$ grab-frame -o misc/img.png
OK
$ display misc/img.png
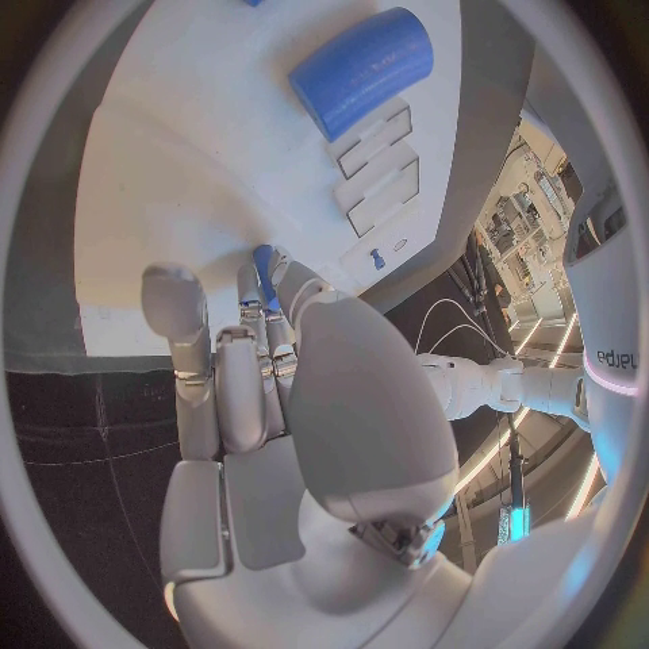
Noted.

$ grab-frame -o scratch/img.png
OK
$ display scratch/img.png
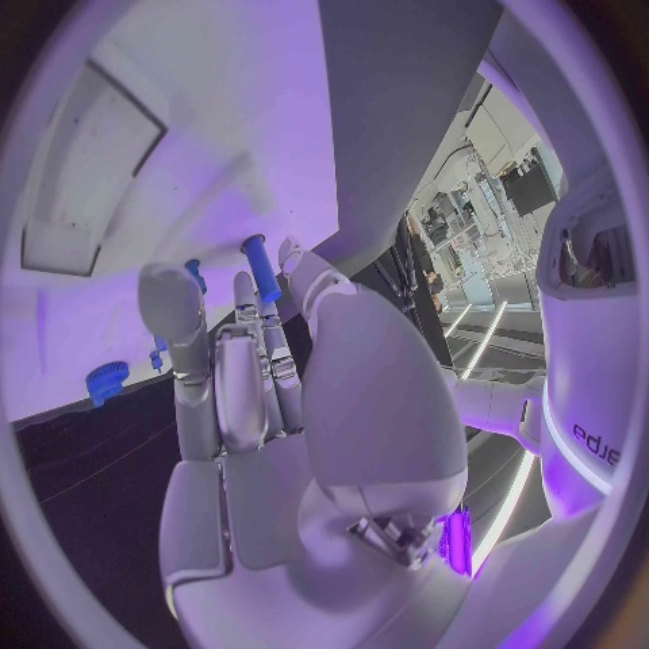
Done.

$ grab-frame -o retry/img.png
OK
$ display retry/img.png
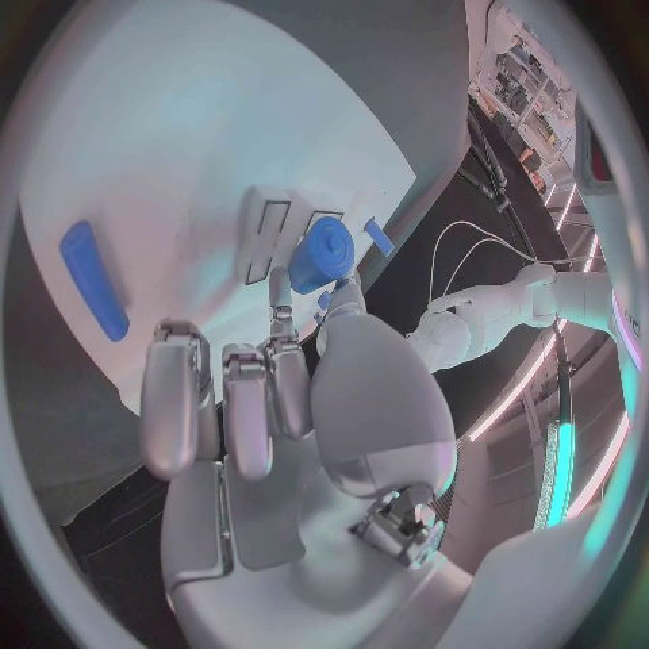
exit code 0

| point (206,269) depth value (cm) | 10.1 |
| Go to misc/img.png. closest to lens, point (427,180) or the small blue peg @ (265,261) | small blue peg @ (265,261) |
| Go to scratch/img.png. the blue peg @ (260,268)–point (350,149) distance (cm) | 10.0 |
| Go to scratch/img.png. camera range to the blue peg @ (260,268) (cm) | 13.0 |
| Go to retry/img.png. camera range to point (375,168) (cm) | 14.9 |
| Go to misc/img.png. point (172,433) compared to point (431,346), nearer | point (172,433) |
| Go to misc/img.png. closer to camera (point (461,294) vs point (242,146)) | point (242,146) |
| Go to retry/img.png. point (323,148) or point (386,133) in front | point (323,148) |
